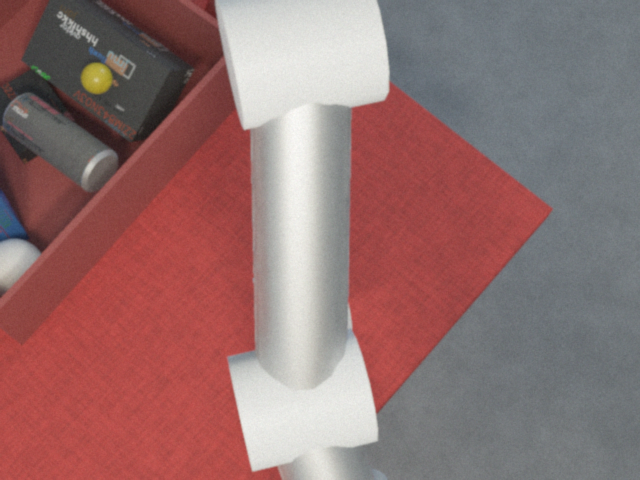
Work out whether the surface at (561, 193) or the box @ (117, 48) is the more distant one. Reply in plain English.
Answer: Probably the surface at (561, 193).
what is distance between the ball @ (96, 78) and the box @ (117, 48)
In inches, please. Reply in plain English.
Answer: My estimate is 1.8in.
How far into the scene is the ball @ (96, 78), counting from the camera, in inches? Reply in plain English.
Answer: About 45.7in.
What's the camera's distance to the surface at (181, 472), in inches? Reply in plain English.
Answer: Roughly 44.3in from the viewpoint.
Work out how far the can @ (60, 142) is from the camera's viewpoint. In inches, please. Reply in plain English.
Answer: About 45.0in from the camera.
